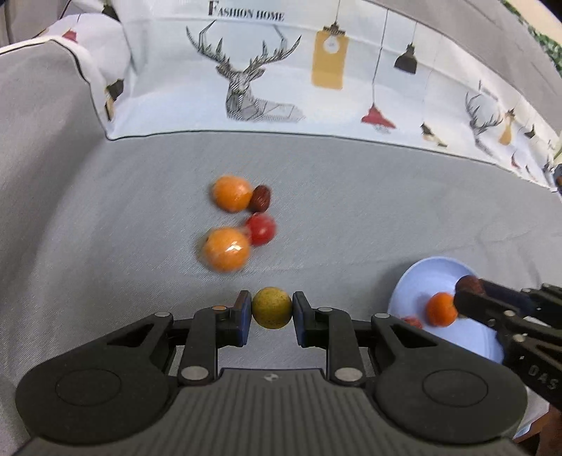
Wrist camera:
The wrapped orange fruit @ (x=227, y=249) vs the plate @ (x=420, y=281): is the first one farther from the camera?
No.

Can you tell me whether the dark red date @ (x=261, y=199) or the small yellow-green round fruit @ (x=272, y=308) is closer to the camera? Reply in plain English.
Pretty sure it's the small yellow-green round fruit.

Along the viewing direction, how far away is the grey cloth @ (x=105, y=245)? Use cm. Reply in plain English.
22.0 cm from the camera.

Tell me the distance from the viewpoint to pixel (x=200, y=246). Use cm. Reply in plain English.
I'd say 24.1 cm.

